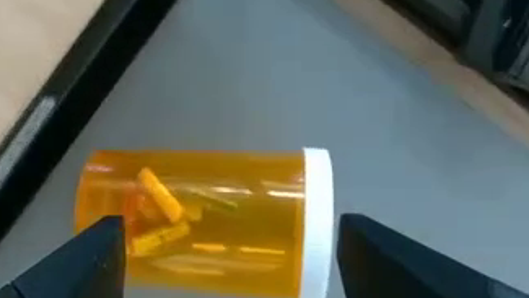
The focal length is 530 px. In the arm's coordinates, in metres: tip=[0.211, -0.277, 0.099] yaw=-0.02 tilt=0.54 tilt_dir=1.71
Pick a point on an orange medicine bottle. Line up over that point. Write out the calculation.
Orange medicine bottle: at (205, 228)
Going straight down, the gripper lands at: (244, 245)
Error right in the image: about -0.010 m
Error up in the image: about 0.004 m
Image right, in the arm's axes = (cos(yaw), sin(yaw)) = (cos(-0.02), sin(-0.02)) = (1.000, -0.020)
Image up, in the arm's axes = (-sin(yaw), cos(yaw)) = (0.020, 1.000)
Move = error right * image right + error up * image up = -0.010 * (1.000, -0.020) + 0.004 * (0.020, 1.000) = (-0.010, 0.004) m
New position = tip + move = (0.211, -0.277) + (-0.010, 0.004) = (0.201, -0.273) m
Distance to move = sqrt((-0.010)^2 + 0.004^2) = 0.011 m
Lined up to begin with (within 0.02 m)? 0.011 < 0.02, so yes
